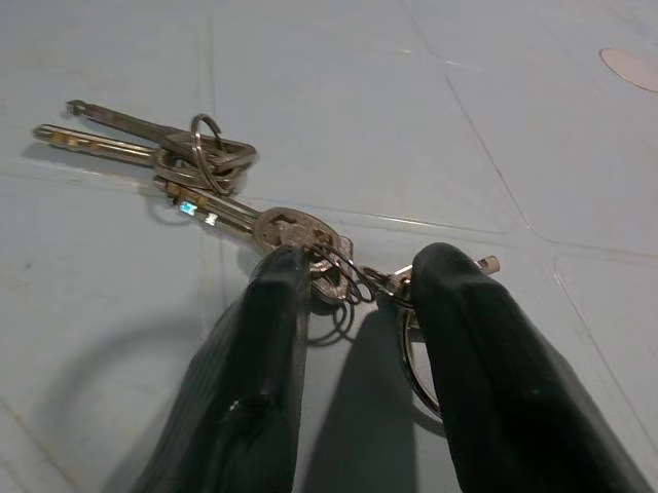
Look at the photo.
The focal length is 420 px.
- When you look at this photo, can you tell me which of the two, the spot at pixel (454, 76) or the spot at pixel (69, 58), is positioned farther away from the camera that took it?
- the spot at pixel (454, 76)
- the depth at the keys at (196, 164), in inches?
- approximately 4.7 inches
